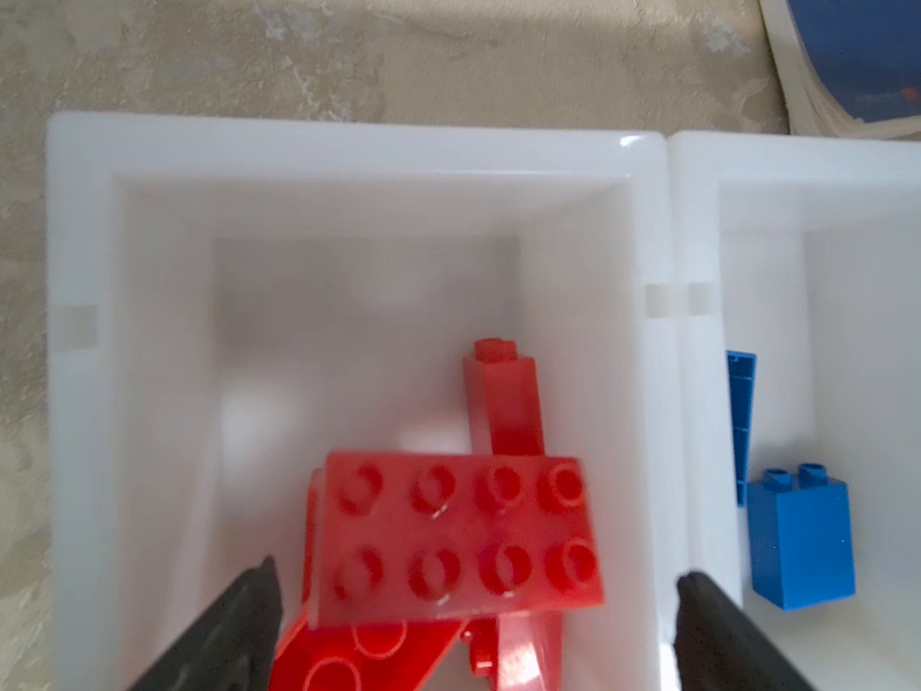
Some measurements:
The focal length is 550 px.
Question: By how much should the gripper move forward to bring its tips level with the oblong red brick at pixel column 460, row 539 in centimetres? Just the number.
Answer: 2.2

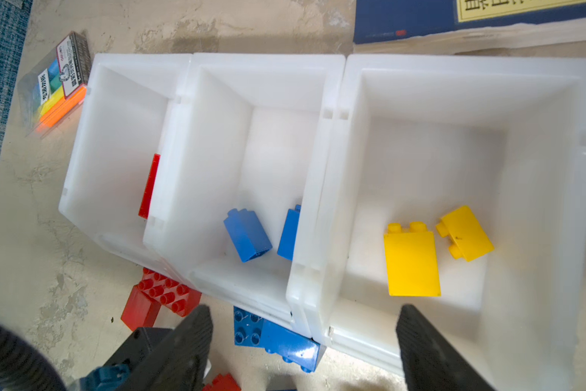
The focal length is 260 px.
Question: By how much should the gripper move forward to bring its tips level with the red bin at pixel column 118, row 61 in centimetres? Just the number.
Answer: 18.6

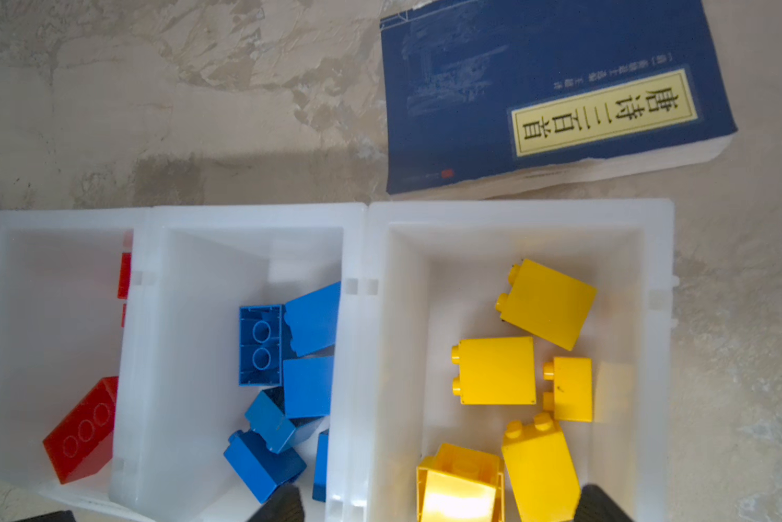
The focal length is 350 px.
Question: By how much should the gripper move forward to bring its tips level with the book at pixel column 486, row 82 in centimetres? Just the number.
Answer: 19.0

